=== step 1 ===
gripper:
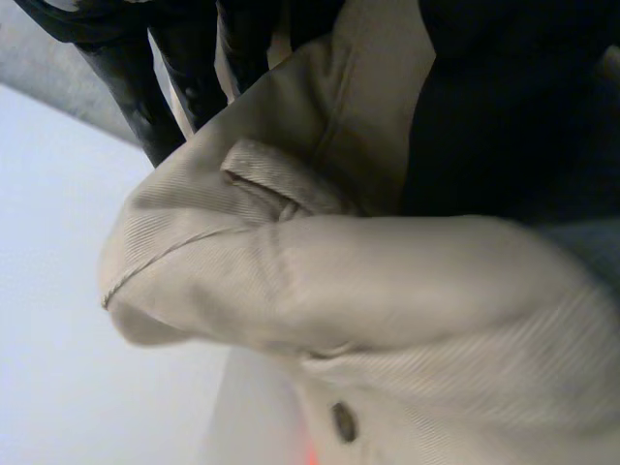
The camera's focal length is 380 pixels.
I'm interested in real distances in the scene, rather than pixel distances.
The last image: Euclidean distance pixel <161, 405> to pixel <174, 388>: 2.6 cm
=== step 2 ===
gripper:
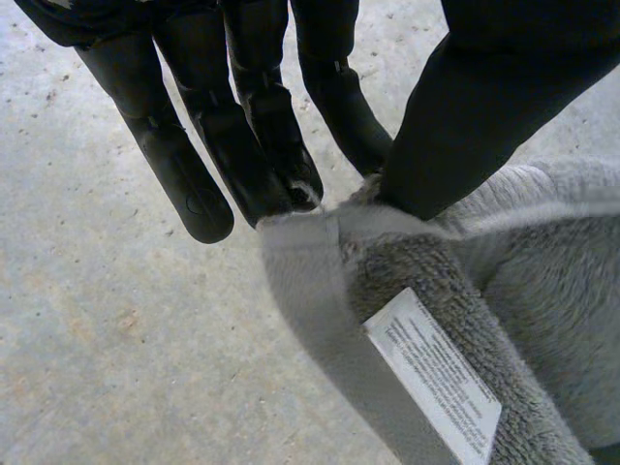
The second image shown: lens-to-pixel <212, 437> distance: 51.5 cm
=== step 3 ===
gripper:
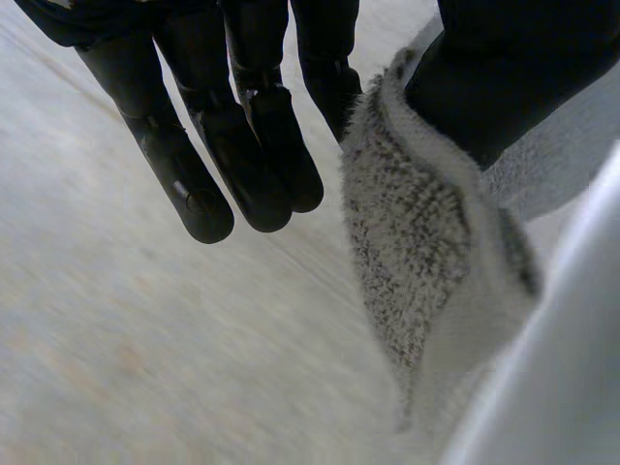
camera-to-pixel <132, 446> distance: 45.8 cm
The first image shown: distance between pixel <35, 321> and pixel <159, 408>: 19.0 cm
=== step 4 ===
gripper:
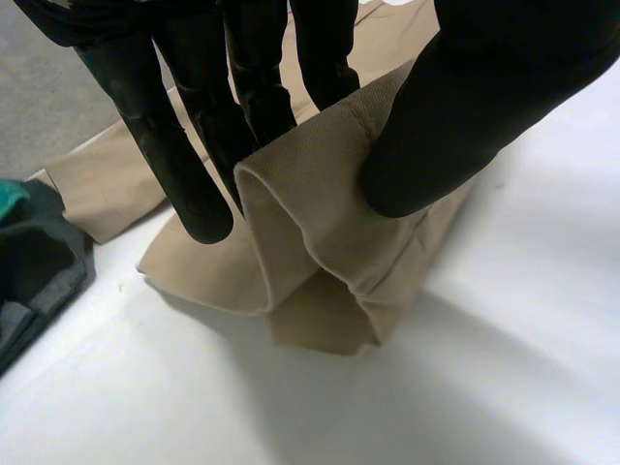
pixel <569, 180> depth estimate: 22.6 cm
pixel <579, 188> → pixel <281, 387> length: 20.2 cm
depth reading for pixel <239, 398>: 17.6 cm
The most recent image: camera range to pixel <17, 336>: 23.1 cm
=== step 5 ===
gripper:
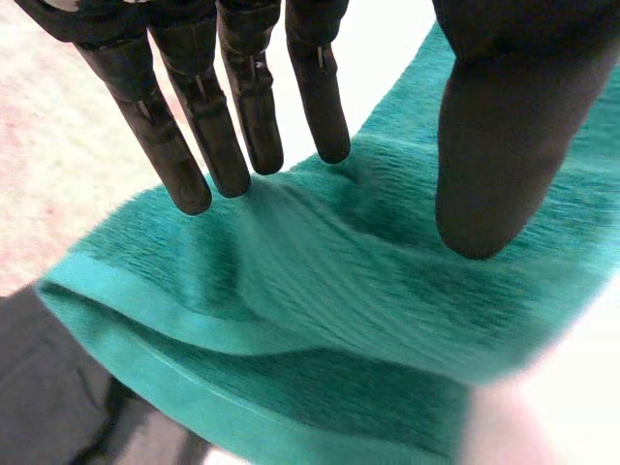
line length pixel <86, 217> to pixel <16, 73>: 20.8 cm
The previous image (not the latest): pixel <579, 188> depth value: 22.0 cm
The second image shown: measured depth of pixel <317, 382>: 56.3 cm
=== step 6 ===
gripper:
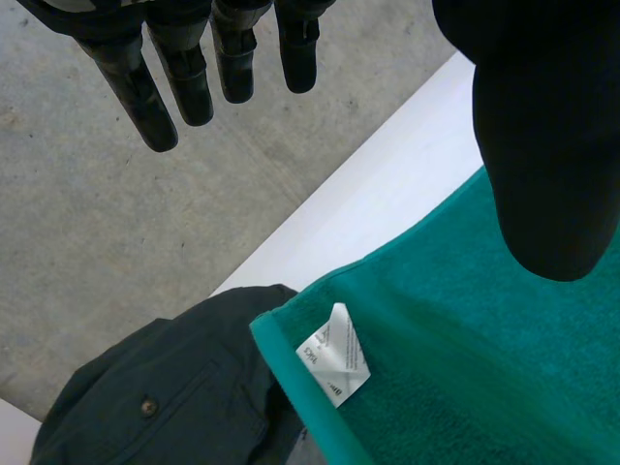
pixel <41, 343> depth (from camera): 60.5 cm
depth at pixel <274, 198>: 71.9 cm
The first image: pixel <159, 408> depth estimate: 49.6 cm
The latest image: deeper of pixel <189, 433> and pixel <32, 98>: pixel <32, 98>
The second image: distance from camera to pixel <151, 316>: 53.6 cm
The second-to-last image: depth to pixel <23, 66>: 50.5 cm
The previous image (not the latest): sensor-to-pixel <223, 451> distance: 16.6 cm
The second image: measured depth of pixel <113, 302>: 52.9 cm
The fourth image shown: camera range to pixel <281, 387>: 17.8 cm
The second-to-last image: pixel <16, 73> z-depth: 50.2 cm
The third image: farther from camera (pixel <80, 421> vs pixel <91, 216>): pixel <91, 216>
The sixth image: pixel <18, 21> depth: 54.5 cm
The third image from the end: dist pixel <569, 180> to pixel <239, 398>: 22.3 cm
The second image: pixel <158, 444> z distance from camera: 49.9 cm
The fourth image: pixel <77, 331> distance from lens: 22.8 cm
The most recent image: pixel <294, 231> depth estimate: 64.5 cm
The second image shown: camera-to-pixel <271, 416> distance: 53.8 cm
